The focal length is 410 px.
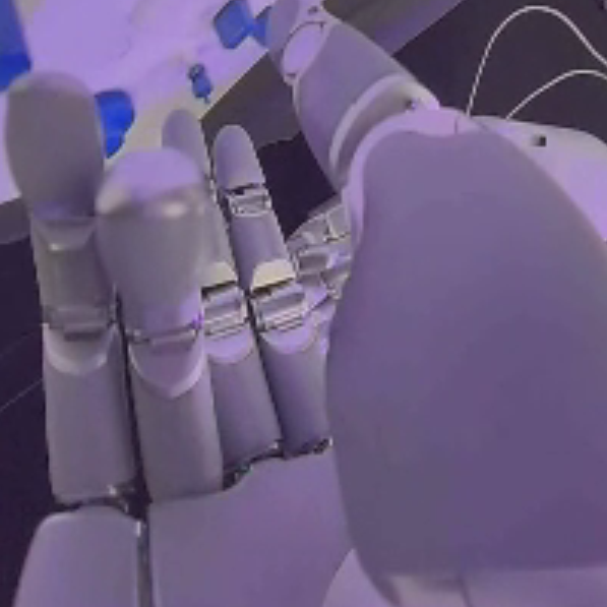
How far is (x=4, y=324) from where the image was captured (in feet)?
2.090

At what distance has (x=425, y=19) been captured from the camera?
55.8cm

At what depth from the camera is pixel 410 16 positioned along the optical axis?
495 mm

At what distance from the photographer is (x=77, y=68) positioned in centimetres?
18.6

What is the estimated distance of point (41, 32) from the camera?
144 mm

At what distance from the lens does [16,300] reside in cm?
64.8
